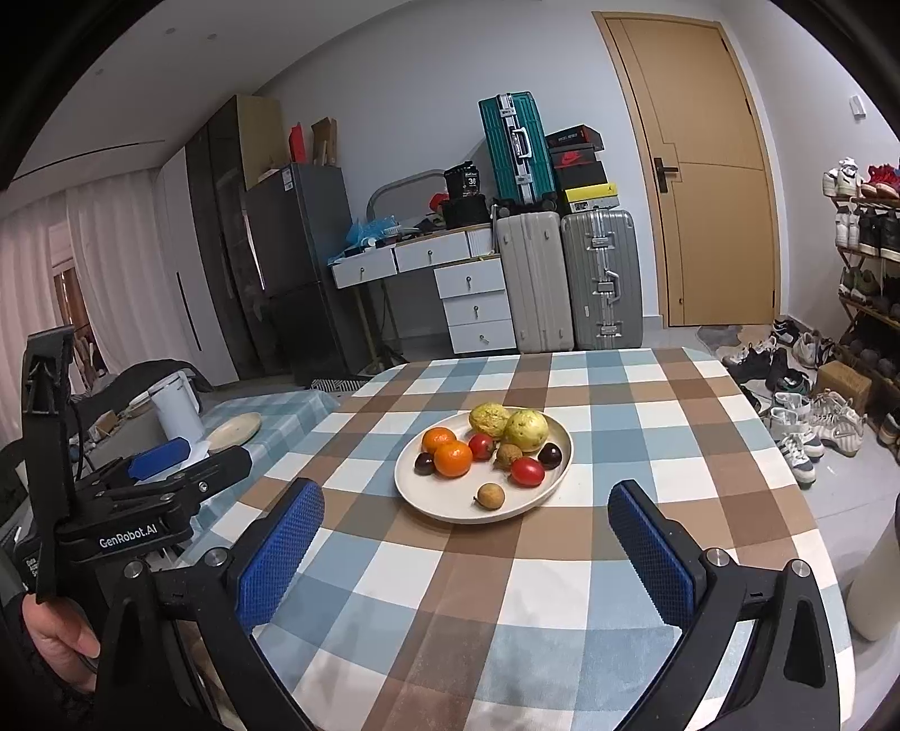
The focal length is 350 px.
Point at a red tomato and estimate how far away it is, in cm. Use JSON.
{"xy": [526, 470], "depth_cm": 33.5}
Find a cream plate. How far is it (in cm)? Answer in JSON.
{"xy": [239, 427], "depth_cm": 82.4}
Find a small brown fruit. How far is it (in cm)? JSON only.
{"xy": [492, 496], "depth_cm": 31.5}
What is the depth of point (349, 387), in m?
2.01
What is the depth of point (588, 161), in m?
1.36
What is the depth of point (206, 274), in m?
2.17
